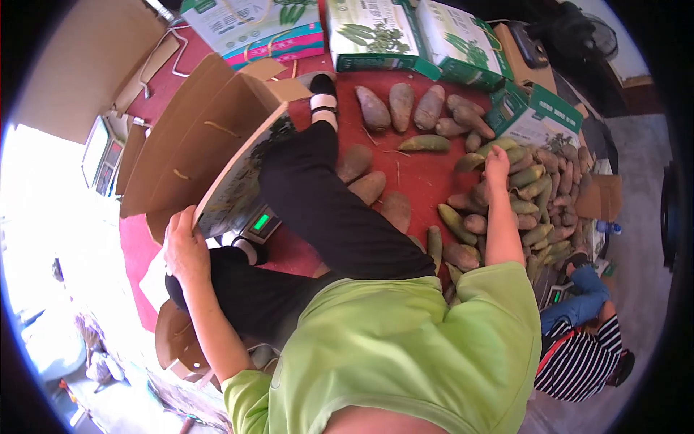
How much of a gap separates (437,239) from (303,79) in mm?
678

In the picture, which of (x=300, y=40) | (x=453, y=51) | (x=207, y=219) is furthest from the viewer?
(x=300, y=40)

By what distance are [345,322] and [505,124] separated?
76.6 centimetres

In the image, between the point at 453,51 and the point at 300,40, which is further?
the point at 300,40

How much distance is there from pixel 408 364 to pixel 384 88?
801 mm

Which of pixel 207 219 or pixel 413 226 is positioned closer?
pixel 207 219

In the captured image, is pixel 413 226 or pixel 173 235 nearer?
pixel 173 235

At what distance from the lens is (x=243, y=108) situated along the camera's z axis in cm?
43.8

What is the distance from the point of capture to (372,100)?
61.8 centimetres

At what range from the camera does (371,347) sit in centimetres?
22.1

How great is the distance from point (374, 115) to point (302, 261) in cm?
54.2

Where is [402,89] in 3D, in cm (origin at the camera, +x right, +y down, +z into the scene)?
(19.6, -39.8, 60.2)

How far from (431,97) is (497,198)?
1.441ft

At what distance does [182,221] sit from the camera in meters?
0.265

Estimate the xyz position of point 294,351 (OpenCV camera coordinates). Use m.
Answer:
(-0.066, 0.193, 0.267)

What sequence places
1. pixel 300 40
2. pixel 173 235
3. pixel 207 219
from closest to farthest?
pixel 173 235, pixel 207 219, pixel 300 40

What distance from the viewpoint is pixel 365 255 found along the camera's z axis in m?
0.359

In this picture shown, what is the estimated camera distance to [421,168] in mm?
711

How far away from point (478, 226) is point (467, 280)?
0.429 m

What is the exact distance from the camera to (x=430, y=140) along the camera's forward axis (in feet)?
2.168

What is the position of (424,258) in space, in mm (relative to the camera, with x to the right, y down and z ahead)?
(157, 80, 391)

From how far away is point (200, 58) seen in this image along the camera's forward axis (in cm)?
66.5

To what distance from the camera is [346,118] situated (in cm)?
68.4
